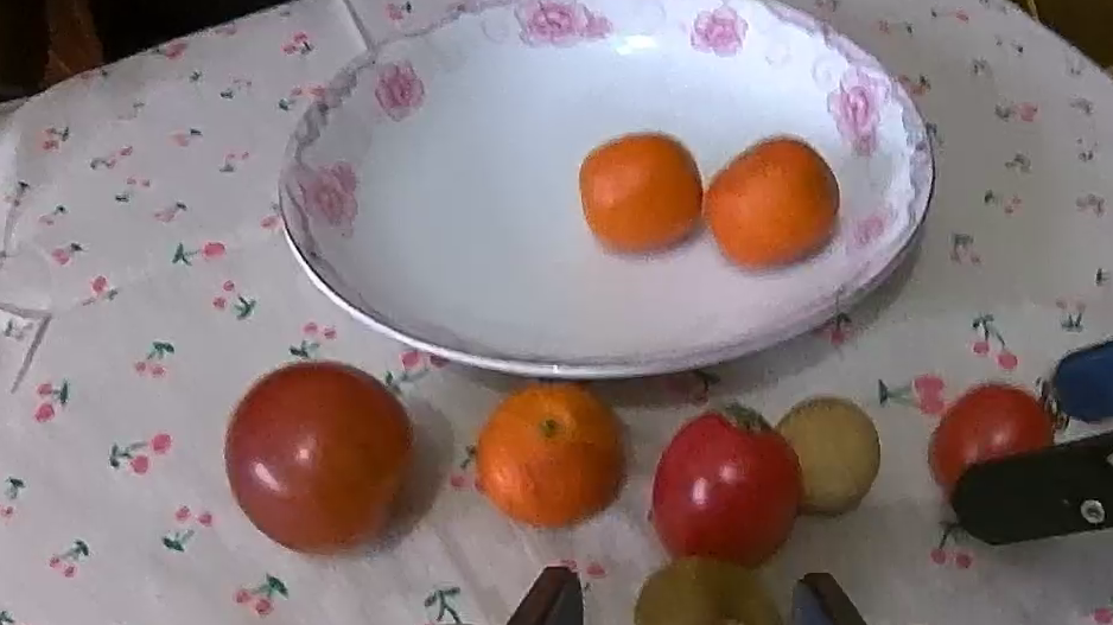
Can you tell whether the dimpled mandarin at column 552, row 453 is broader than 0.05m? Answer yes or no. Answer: no
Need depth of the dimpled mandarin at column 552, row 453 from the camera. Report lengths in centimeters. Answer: 18.6cm
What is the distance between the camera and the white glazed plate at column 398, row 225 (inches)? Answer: 9.6in
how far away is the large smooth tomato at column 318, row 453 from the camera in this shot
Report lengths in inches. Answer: 6.6in
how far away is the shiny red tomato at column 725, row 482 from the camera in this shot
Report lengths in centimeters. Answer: 17.5cm
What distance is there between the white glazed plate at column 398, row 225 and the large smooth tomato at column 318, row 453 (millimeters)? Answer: 97mm
